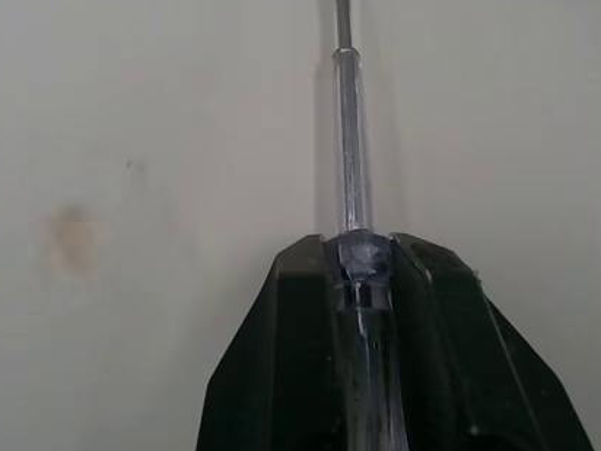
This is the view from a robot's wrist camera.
Of the spot at (164, 108) and the spot at (244, 390), the one with the larger depth is the spot at (164, 108).
From the lens, the spot at (350, 181) is about 11 cm away.
Looking through the camera, the spot at (435, 159) is about 11 cm away.
The spot at (70, 142) lies at a distance from the spot at (350, 181) of about 6 cm.
The spot at (164, 108) lies at a distance from the spot at (435, 159) of about 5 cm.
